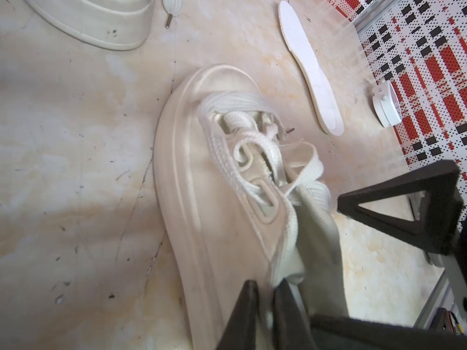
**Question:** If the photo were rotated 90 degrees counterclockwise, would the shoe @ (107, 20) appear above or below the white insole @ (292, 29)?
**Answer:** below

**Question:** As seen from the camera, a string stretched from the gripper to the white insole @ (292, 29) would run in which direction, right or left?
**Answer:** right

